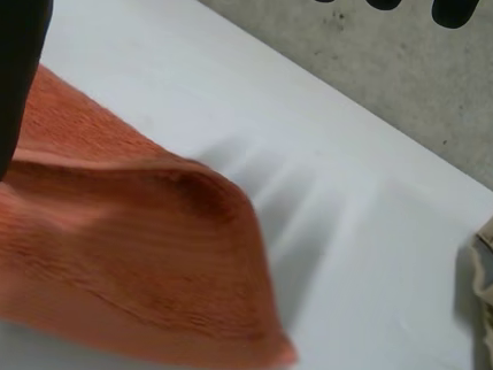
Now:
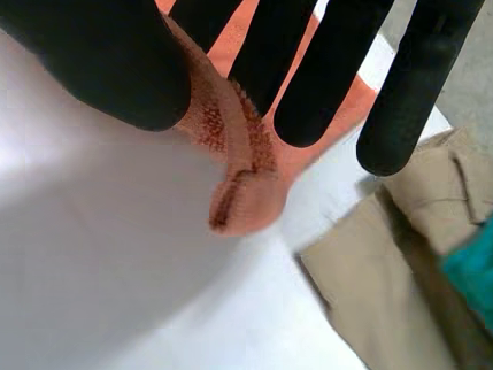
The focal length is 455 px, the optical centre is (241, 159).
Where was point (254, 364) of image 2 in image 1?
out of view
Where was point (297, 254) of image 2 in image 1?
out of view
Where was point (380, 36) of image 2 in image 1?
[358, 105]
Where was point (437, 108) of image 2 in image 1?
[445, 161]
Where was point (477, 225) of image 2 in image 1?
out of view
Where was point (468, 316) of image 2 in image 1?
out of view
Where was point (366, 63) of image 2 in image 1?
[366, 143]
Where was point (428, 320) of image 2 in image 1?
out of view
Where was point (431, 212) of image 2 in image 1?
out of view
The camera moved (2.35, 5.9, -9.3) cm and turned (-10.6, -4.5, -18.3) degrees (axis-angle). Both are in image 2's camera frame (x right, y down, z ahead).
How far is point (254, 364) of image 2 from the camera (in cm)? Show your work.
Match in image 1: out of view, so can't triangulate
Estimated depth ~ 20.8 cm
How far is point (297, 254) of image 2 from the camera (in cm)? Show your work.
Match in image 1: out of view, so can't triangulate
Estimated depth ~ 25.6 cm
